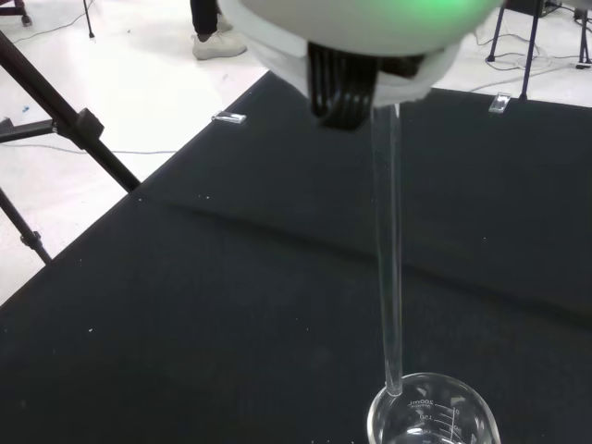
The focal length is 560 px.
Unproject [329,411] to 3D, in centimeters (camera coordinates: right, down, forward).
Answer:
(2.3, 14.0, 42.2)

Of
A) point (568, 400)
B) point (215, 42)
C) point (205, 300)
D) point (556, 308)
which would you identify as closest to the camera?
point (568, 400)

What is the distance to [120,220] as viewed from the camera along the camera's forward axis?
62.6cm

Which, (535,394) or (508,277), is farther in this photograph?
(508,277)

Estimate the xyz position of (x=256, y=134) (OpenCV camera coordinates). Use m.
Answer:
(-0.055, -0.115, 0.732)

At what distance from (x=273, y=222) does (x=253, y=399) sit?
0.683 feet

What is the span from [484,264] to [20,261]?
1.325 m

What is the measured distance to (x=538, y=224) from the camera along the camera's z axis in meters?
0.549

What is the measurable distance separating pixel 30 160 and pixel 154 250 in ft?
5.030

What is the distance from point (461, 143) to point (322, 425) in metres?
0.388

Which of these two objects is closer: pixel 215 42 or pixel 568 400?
pixel 568 400

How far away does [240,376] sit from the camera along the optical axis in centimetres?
45.4

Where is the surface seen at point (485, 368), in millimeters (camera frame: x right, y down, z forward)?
(143, 112, 436)

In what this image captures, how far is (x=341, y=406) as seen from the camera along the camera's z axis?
0.425 m

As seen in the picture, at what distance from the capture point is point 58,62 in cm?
260.7

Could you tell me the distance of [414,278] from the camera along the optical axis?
0.512 meters

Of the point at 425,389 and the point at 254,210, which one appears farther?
the point at 254,210

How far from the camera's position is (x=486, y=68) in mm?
2208

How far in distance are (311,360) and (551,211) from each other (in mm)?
287

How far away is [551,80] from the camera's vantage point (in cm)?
208.7

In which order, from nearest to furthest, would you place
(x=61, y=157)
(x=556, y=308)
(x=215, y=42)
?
1. (x=556, y=308)
2. (x=61, y=157)
3. (x=215, y=42)

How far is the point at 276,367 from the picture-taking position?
457 millimetres

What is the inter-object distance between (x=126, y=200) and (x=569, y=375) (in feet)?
1.581
